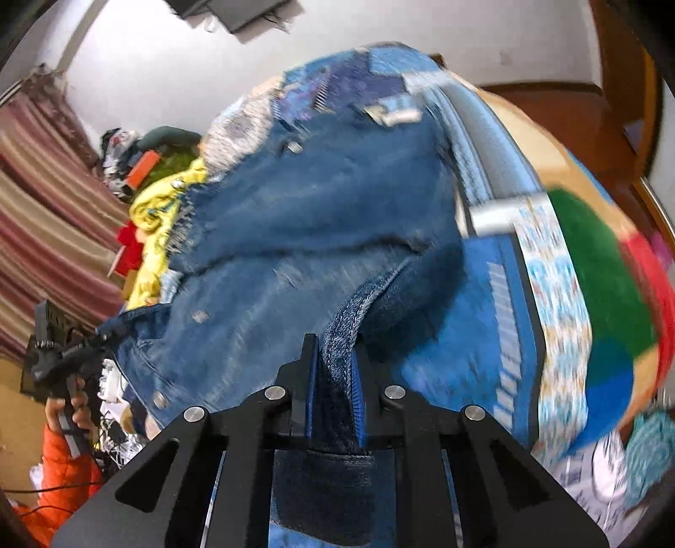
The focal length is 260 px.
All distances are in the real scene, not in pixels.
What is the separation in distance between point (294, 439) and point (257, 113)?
0.801 metres

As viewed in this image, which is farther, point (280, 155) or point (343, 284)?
point (280, 155)

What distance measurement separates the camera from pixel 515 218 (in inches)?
6.79

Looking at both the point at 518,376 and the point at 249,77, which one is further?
the point at 249,77

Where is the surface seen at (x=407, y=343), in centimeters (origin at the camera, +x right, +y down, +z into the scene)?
(4.7, 3.9, 14.8)

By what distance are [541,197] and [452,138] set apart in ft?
0.476

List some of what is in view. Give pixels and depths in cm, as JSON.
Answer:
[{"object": "denim jacket", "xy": [321, 236], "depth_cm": 24.5}, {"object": "patchwork patterned bedspread", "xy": [549, 274], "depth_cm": 13.7}]

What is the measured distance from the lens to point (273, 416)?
0.070 meters

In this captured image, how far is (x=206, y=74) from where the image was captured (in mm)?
1114

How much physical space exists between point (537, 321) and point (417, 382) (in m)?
0.089

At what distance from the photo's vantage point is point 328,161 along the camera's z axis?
336 millimetres

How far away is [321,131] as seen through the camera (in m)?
0.370

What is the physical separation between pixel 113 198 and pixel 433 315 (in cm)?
215.7

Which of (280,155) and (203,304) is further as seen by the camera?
(280,155)

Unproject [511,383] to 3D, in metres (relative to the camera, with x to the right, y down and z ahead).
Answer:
(0.102, 0.058, 0.110)

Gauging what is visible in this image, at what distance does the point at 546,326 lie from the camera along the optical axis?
0.393ft

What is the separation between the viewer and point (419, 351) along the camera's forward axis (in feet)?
0.474

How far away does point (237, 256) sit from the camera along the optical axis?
0.992 feet
